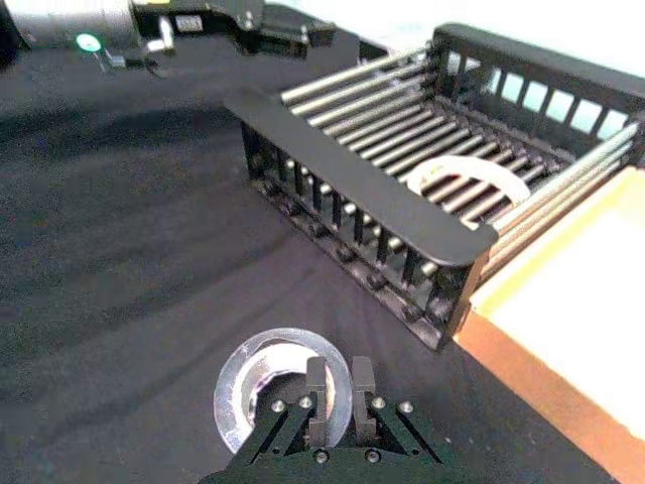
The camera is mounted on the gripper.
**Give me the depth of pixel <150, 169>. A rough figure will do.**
Depth: 15 inches.

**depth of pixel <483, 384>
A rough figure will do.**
Approximately 9 inches.

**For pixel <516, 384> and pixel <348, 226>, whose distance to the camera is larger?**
It's pixel <348, 226>.

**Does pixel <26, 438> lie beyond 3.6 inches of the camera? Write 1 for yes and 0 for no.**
1

